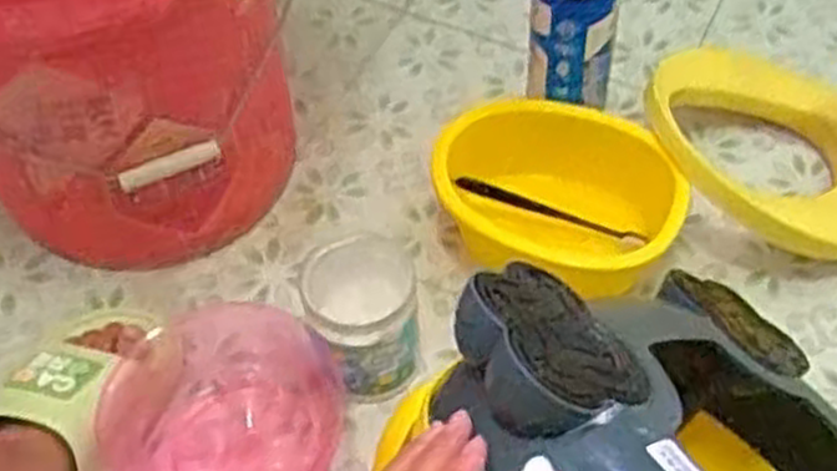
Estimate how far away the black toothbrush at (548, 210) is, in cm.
86.5
